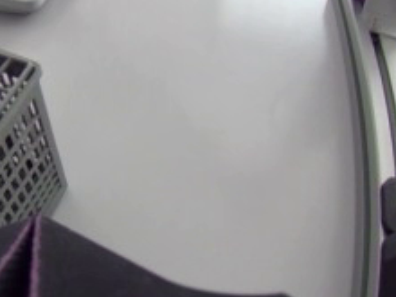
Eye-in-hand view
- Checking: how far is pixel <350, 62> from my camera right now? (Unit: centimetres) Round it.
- ~36 centimeters
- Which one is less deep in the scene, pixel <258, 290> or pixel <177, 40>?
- pixel <258, 290>
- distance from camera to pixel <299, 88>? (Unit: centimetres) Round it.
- ~35 centimeters
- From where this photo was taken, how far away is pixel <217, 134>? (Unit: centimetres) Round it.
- ~32 centimeters
